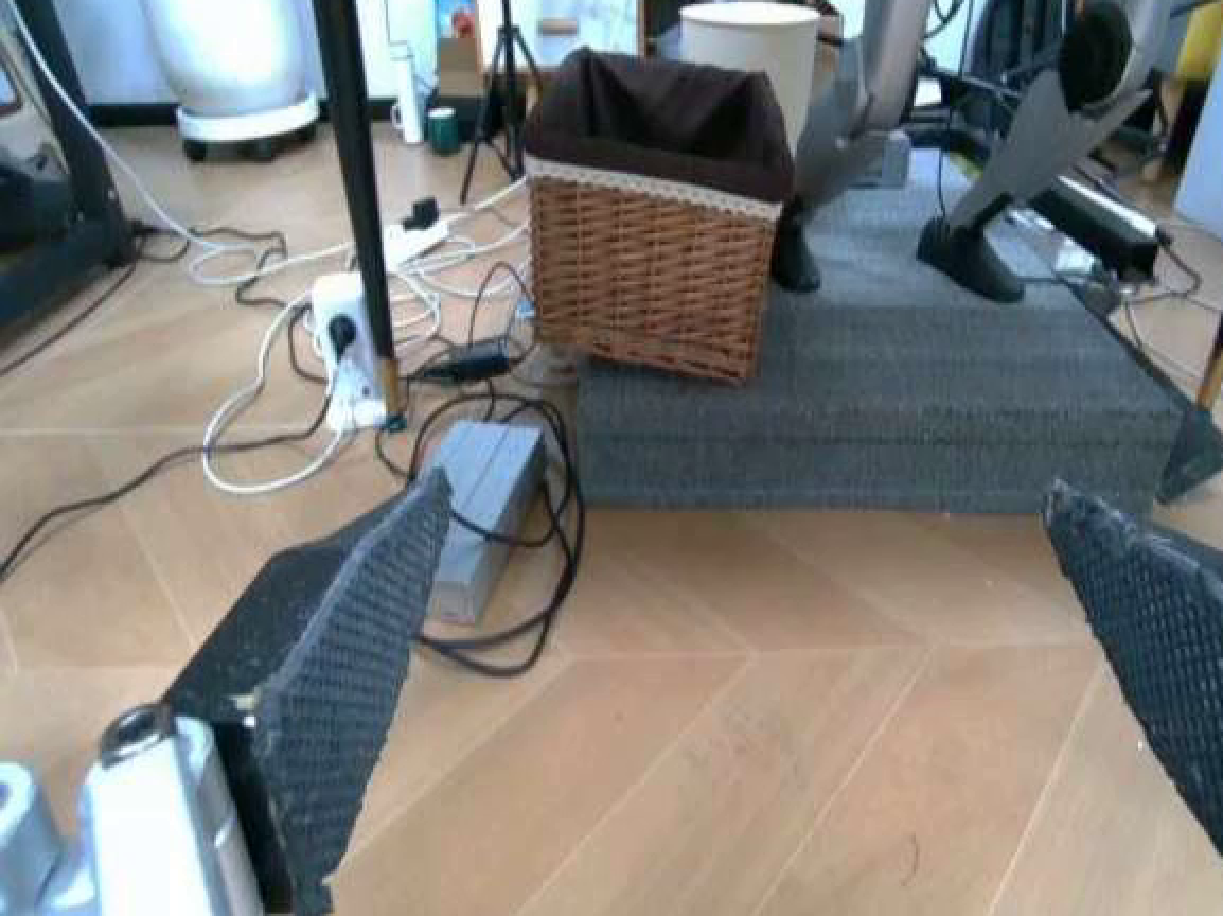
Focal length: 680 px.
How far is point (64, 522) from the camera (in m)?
0.897
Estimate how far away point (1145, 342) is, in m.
1.232
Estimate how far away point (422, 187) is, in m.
1.886
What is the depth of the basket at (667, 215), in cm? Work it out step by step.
Real size ≈ 29.0 cm
Endpoints: (531, 195), (774, 232)
Size in pixels = √((774 - 531)² + (232 - 195)²) = 246 px
Depth = focal length · real size / size in pixels = 680 · 29.0 / 246 = 80.2 cm
